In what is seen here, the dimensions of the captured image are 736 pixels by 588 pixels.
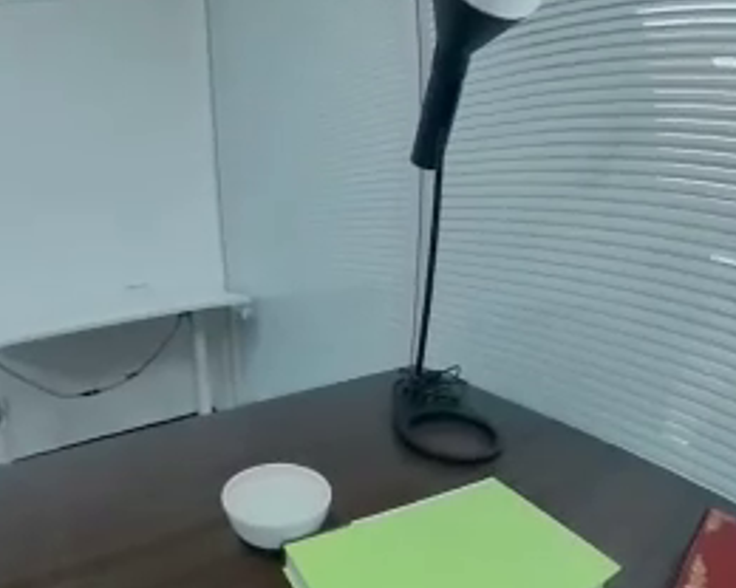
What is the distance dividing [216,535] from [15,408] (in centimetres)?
148.8

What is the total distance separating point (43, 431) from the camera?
1300 millimetres

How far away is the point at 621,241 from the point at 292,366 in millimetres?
1079

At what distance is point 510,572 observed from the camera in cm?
28.8

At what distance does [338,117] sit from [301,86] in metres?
0.210

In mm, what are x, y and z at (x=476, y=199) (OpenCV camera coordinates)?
(208, -183, 864)

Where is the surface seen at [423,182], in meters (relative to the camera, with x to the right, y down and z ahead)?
(0.121, -0.243, 0.980)

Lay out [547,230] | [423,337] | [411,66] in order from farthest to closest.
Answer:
[411,66]
[547,230]
[423,337]

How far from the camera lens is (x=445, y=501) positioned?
1.246ft

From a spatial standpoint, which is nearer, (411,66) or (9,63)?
(411,66)

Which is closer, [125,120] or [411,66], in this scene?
[411,66]

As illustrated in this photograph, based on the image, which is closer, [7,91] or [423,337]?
[423,337]

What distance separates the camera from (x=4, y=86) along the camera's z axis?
1.309 metres

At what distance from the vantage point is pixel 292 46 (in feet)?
4.193

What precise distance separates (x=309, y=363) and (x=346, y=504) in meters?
0.983

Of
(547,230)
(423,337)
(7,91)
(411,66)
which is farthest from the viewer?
(7,91)

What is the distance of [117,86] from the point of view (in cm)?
154.4

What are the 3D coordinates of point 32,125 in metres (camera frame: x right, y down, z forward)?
(-1.225, -0.747, 1.376)

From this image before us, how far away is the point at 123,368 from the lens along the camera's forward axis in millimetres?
1524

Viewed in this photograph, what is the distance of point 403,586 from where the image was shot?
266 millimetres

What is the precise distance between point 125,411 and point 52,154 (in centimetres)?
109.6

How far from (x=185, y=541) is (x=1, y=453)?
5.041 feet

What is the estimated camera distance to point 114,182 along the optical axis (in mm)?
1559
